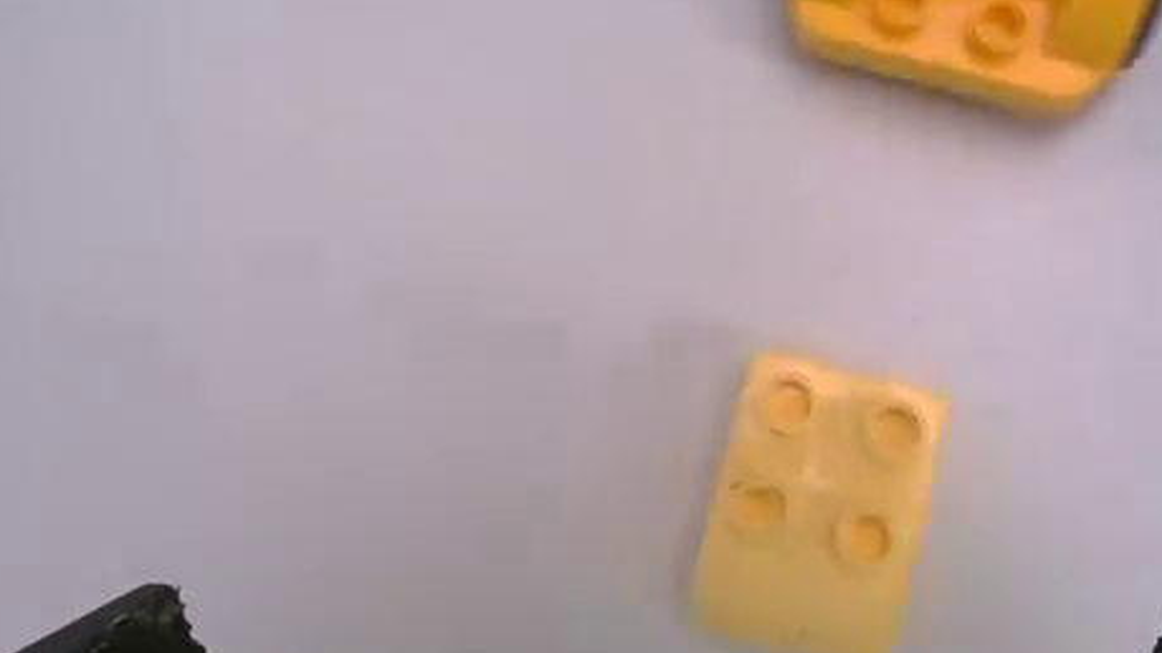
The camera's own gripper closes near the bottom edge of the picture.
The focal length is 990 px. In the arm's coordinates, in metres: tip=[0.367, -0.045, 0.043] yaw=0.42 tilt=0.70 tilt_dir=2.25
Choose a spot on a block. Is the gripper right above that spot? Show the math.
Block: pixel (818, 512)
Going straight down, the gripper lands at: (755, 595)
Offset right in the picture ≈ 0.011 m
Offset up in the picture ≈ 0.013 m
Picture right, in the arm's axes = (cos(yaw), sin(yaw)) = (cos(0.42), sin(0.42)) = (0.913, 0.408)
Picture up, in the arm's axes = (-sin(yaw), cos(yaw)) = (-0.408, 0.913)
Move = offset right · picture right + offset up · picture up = 0.011 · (0.913, 0.408) + 0.013 · (-0.408, 0.913) = (0.005, 0.016) m
New position = tip + move = (0.367, -0.045) + (0.005, 0.016) = (0.372, -0.029) m
Length of the move = √(0.005² + 0.016²) = 0.017 m
Lined up (within 0.02 m)? 0.017 < 0.02, so yes
